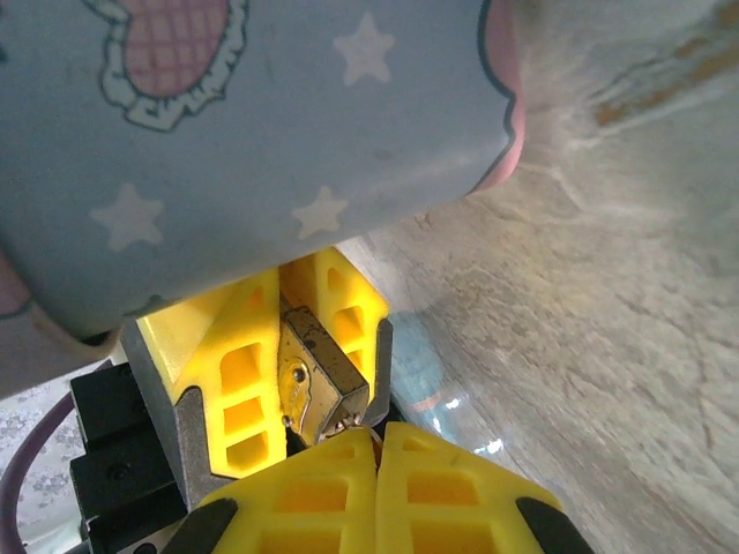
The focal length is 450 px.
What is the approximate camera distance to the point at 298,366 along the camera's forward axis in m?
0.10

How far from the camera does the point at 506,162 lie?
6.2 cm

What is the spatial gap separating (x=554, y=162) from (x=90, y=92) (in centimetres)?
5.6

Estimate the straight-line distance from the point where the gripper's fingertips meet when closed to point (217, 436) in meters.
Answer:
0.04

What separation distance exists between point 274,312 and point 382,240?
7.8cm

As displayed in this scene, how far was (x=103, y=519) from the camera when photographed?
12.1 cm

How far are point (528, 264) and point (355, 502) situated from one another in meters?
0.05

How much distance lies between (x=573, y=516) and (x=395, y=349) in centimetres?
13.4

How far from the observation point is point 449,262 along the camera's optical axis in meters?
0.12

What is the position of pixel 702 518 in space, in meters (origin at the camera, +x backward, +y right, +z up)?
(-0.065, 0.048, -0.035)

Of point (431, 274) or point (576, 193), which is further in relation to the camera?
point (431, 274)

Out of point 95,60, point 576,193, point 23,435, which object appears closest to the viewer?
point 95,60

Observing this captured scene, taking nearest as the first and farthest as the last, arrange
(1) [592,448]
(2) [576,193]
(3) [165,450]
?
(2) [576,193], (1) [592,448], (3) [165,450]

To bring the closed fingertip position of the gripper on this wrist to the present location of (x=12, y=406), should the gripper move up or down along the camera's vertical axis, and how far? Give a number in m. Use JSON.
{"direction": "down", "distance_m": 0.157}

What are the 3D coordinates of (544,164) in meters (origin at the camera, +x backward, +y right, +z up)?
(-0.065, 0.025, 0.016)

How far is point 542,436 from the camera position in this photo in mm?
107

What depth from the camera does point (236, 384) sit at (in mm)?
100

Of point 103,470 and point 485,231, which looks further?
point 103,470

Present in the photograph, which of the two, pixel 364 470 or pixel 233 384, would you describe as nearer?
pixel 364 470

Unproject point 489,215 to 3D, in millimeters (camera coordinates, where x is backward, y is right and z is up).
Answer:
(-87, 23, 12)

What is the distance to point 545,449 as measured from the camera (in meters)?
0.11

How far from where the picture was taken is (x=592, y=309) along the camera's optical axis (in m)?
0.07

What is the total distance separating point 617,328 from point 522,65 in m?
0.04

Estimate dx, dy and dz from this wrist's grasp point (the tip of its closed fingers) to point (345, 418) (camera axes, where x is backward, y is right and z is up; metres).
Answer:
(-0.005, -0.007, 0.005)

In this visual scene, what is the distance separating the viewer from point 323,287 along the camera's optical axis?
0.347 ft

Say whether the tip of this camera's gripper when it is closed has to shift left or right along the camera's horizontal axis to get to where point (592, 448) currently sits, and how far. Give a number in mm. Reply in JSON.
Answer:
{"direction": "right", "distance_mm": 42}

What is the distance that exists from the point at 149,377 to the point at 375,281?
0.12 m
